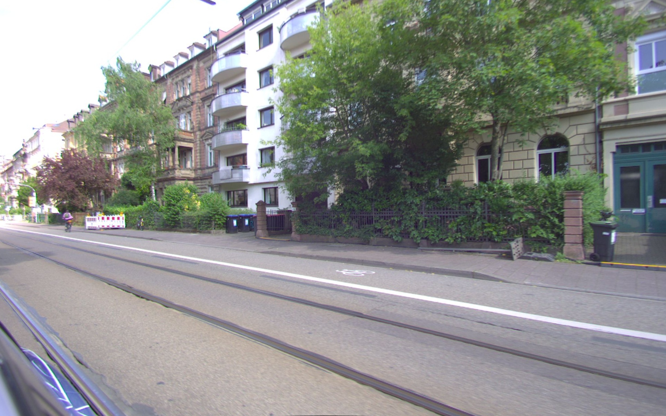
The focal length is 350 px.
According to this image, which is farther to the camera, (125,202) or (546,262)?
(125,202)

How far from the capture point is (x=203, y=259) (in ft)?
34.8

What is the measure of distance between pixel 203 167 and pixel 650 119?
30309 millimetres

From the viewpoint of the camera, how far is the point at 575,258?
27.7 feet

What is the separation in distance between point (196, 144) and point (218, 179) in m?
6.94

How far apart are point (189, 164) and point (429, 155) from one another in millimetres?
27953

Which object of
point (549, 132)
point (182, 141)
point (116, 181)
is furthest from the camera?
point (116, 181)

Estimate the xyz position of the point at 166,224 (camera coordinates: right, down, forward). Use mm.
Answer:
(-11101, 1152, 23764)

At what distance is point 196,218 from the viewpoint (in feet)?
69.2

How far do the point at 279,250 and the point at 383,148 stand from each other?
200 inches

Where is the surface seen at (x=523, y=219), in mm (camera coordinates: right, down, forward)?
(5420, 340, 9564)

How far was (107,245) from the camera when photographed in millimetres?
15600

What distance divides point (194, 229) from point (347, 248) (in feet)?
43.5

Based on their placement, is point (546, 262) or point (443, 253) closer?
point (546, 262)

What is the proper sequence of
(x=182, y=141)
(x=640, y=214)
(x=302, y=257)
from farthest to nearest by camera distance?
(x=182, y=141) → (x=640, y=214) → (x=302, y=257)

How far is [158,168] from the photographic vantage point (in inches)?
1220

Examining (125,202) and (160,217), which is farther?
(125,202)

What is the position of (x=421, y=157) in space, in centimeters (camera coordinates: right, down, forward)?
(302, -154, 1120)

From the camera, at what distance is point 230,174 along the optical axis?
87.4ft

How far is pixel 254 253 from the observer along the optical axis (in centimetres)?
1273

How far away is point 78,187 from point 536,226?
151ft

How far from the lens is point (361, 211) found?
13.0 m

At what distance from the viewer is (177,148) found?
1245 inches
